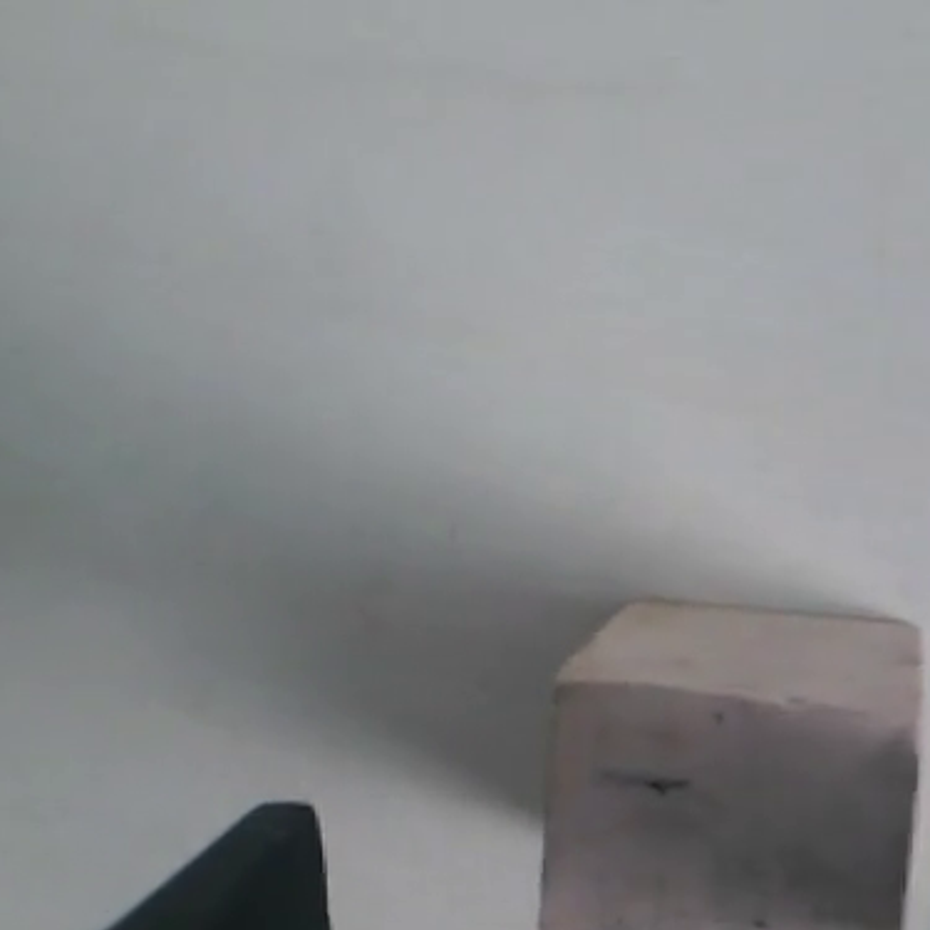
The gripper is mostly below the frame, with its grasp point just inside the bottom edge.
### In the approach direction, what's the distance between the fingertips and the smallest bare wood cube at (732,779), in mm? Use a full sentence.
Moving straight along its axis, the tool tip reaches the level of the smallest bare wood cube at (732,779) after 9 millimeters.

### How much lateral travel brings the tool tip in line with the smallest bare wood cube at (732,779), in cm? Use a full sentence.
To line the gripper up with the smallest bare wood cube at (732,779), it needs to move 1 centimeter right.

